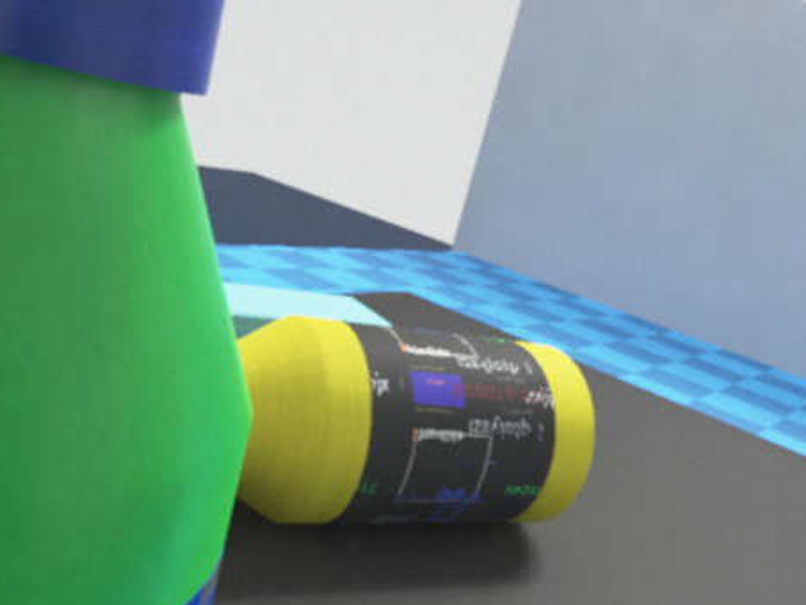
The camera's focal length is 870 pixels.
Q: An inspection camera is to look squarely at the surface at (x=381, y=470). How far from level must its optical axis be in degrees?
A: About 2°
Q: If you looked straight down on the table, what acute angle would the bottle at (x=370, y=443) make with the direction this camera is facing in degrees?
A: About 59°
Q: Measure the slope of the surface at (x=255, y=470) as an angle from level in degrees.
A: About 74°
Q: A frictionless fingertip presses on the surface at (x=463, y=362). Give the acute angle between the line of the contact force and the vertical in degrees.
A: About 26°
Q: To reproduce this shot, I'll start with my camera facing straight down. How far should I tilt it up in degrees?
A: About 78°
